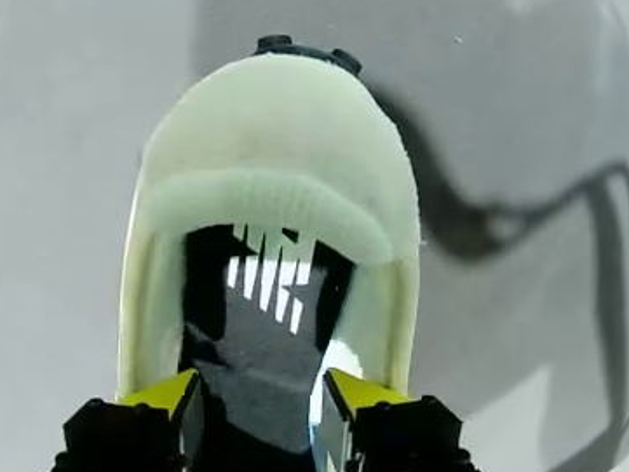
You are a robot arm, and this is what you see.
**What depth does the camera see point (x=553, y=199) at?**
17.5 cm

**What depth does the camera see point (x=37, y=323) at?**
17.7 cm

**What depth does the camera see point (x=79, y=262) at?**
16.9 cm

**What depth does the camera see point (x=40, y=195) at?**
15.8 cm

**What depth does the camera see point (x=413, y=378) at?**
19.8 cm

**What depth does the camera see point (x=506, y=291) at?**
18.7 cm

